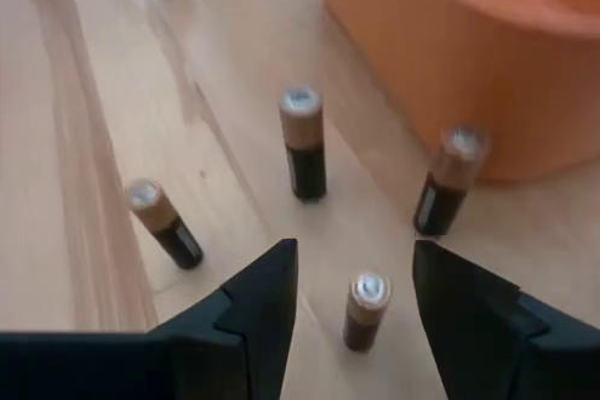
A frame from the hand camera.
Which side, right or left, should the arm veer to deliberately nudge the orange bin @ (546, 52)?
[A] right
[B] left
[A]
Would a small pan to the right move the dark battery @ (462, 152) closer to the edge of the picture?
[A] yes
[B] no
[B]
